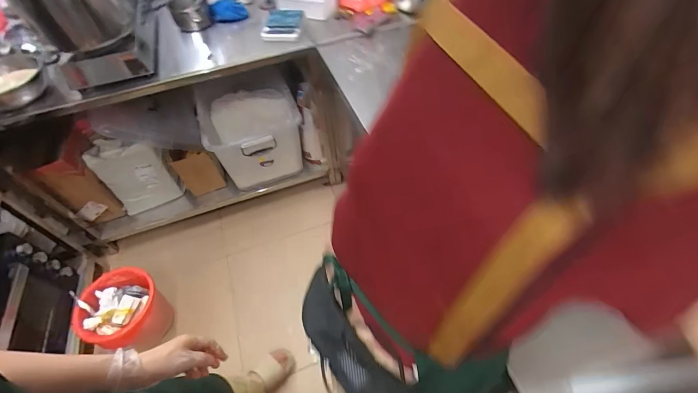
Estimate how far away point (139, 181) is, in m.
1.461
